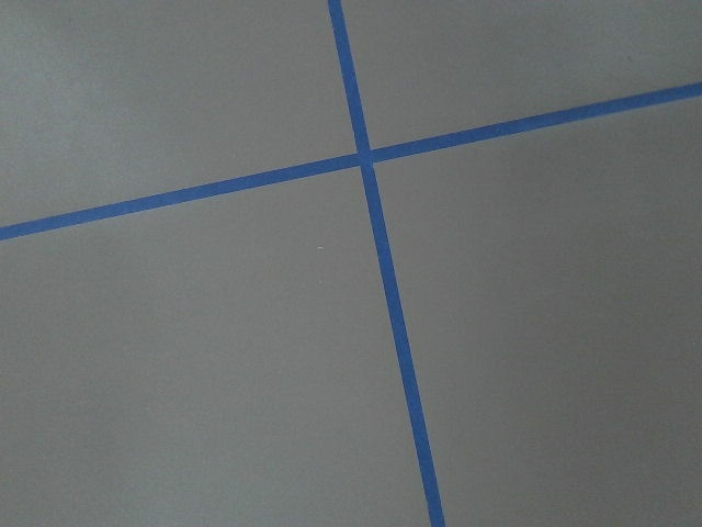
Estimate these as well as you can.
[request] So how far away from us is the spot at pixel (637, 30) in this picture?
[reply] approximately 375 mm
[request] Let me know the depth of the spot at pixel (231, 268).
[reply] approximately 383 mm
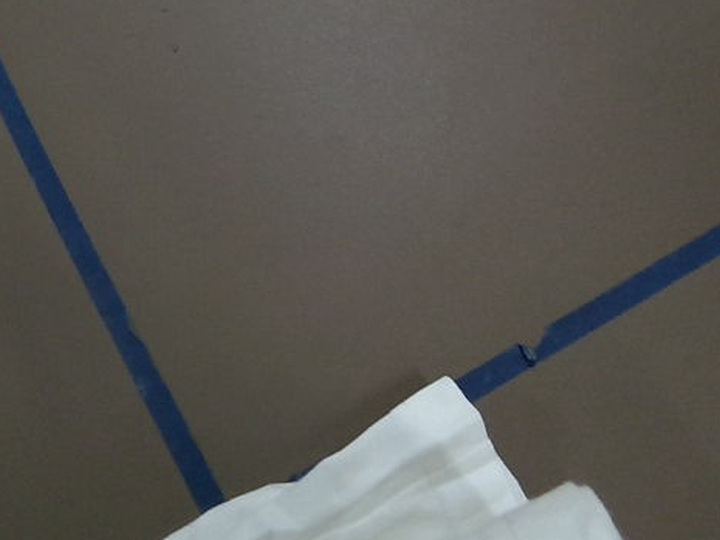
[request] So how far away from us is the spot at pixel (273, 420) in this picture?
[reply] approximately 260 mm
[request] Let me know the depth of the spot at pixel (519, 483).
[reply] approximately 250 mm
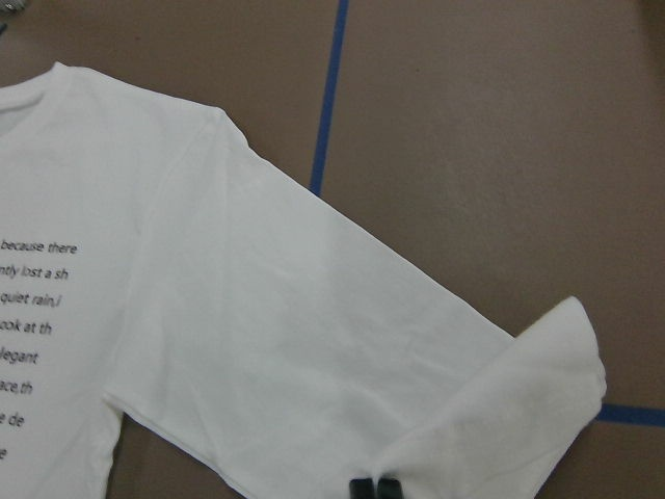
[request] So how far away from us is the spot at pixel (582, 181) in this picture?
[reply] approximately 345 mm
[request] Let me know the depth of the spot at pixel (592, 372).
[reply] approximately 259 mm
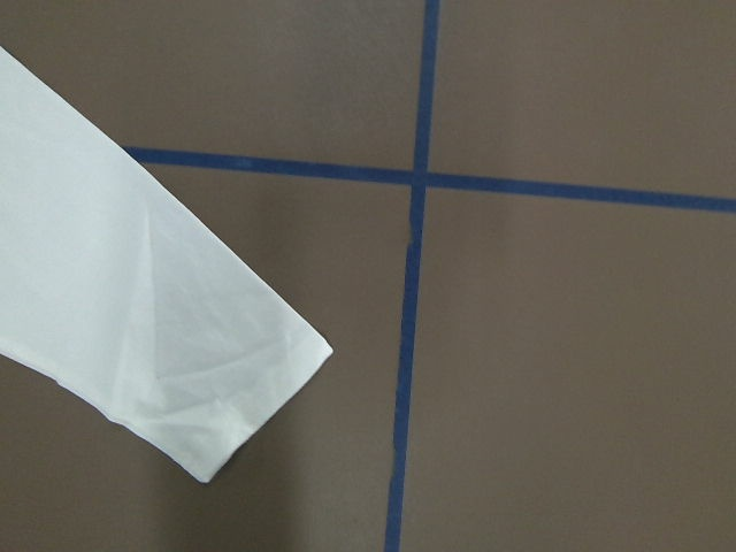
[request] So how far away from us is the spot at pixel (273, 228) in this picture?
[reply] approximately 357 mm
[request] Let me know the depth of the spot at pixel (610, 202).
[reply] approximately 367 mm
